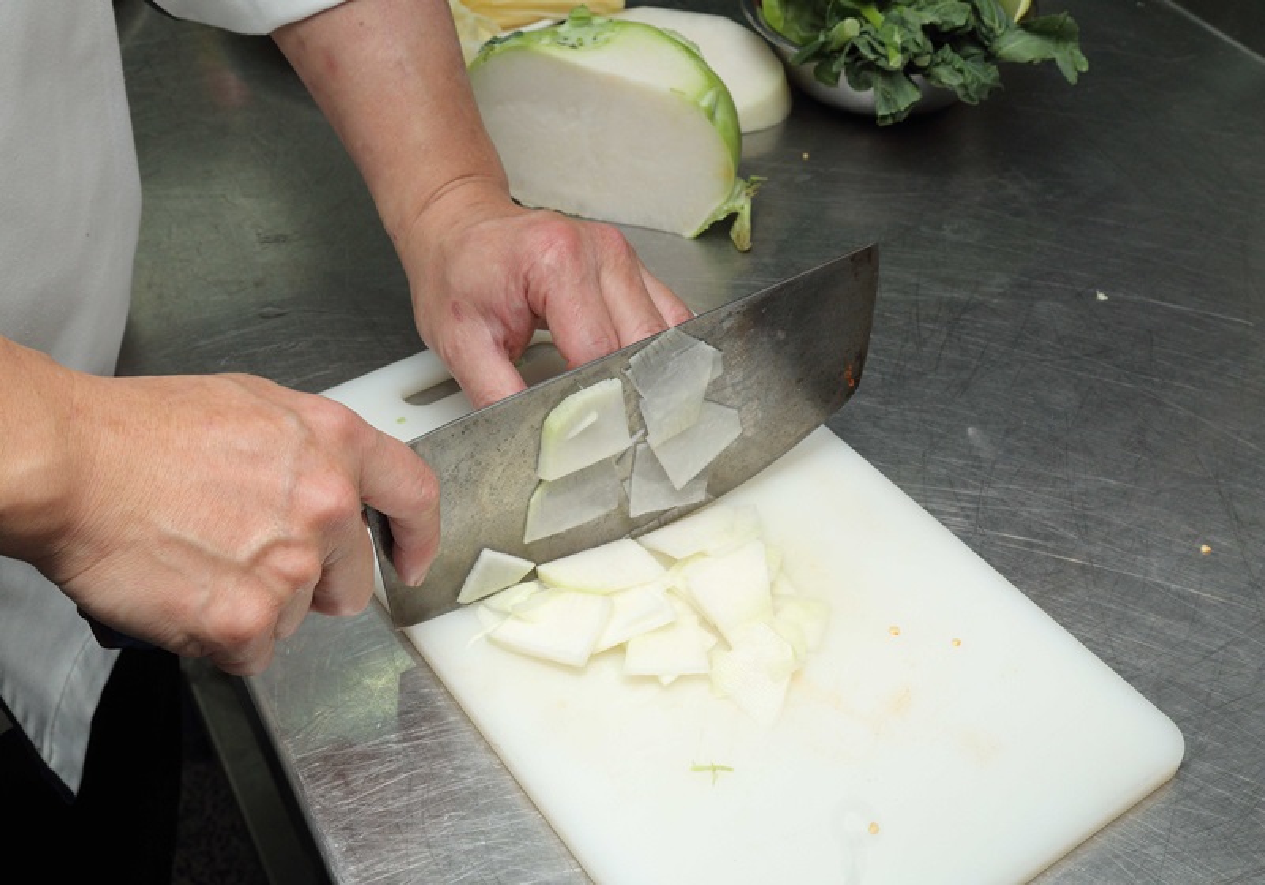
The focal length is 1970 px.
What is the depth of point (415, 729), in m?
0.725
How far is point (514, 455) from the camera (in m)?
0.718
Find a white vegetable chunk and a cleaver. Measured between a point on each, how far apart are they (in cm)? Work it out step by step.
White vegetable chunk: pixel (603, 568), depth ~ 74.4 cm
Cleaver: pixel (759, 378), depth ~ 76.4 cm
Difference across the image ~ 9.4 cm
Depth difference = 76.4 - 74.4 = 2.0 cm
Distance = sqrt(difference across the image**2 + depth difference**2) = sqrt(9.4**2 + 2.0**2) = 9.6 cm
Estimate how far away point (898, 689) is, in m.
0.722
